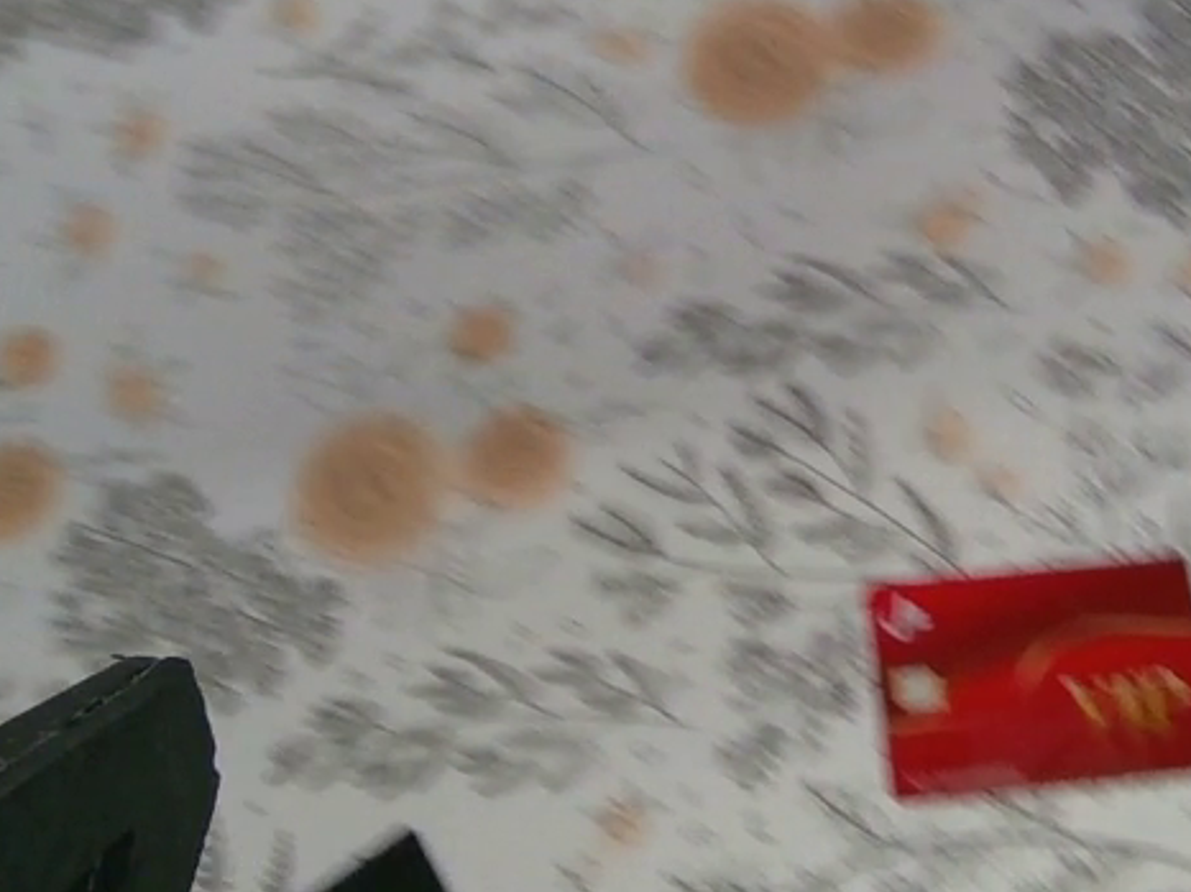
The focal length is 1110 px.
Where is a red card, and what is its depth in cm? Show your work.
Location: (1044, 670)
Edge pixels: (1037, 573), (1060, 779)
Size in pixels = √((1060 - 1037)² + (779 - 573)²) = 207 px
True size ≈ 5.0 cm
Distance = focal length × true size / size in pixels = 1110 × 5.0 / 207 = 26.8 cm
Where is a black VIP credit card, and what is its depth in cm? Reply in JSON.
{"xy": [397, 885], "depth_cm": 27.2}
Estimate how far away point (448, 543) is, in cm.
30.0
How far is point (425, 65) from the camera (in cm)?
35.2
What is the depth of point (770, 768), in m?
0.276
